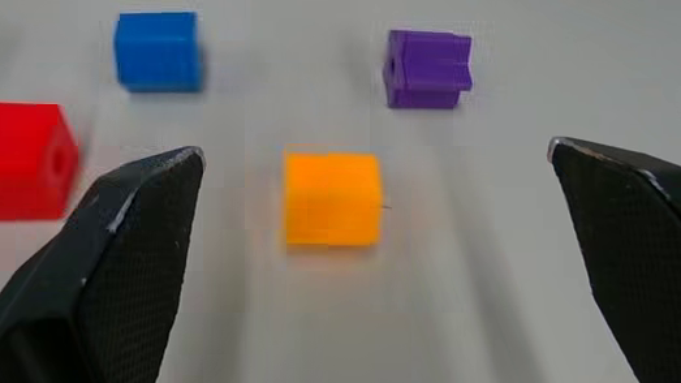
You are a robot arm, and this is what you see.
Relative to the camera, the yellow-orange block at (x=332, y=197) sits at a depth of 0.160 m.
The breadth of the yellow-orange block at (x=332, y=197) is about 0.031 m.
